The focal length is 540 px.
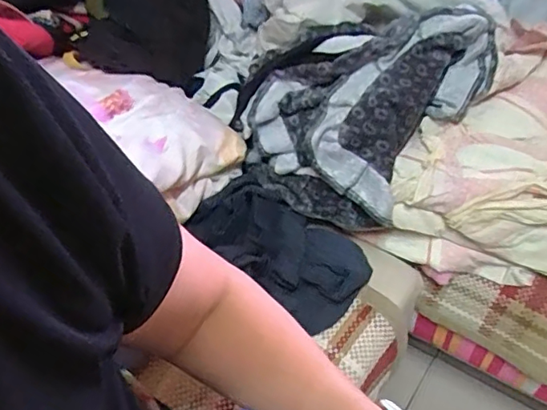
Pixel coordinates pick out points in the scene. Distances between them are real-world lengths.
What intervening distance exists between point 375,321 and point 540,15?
0.639m

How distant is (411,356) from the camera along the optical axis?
1068mm

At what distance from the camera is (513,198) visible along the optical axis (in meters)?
0.657

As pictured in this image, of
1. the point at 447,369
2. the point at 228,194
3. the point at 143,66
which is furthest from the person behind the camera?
the point at 447,369

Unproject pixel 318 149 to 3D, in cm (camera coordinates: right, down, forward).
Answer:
(5.9, -7.0, 68.6)

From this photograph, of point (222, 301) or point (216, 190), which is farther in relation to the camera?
point (216, 190)

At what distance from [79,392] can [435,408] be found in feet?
3.187

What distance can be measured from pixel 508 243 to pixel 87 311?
58.3 centimetres

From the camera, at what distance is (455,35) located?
0.670 m

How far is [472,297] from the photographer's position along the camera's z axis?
0.748 meters

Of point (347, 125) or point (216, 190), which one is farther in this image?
point (216, 190)

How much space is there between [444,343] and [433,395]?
0.926ft

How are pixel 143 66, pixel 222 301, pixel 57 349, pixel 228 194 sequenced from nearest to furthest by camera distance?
pixel 57 349, pixel 222 301, pixel 228 194, pixel 143 66

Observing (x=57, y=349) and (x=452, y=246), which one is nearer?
(x=57, y=349)

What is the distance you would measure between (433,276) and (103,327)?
0.563 metres

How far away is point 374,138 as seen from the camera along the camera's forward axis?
0.654m

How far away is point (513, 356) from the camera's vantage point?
74.6cm

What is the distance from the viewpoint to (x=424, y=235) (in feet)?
2.338

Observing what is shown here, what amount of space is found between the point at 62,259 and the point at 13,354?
0.043 meters

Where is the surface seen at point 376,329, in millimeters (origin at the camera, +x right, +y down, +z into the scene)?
(130, 157, 656)

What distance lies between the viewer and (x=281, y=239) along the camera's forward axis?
653 mm

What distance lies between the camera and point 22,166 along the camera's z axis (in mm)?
227

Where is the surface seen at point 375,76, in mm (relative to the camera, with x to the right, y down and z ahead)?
(129, -159, 675)
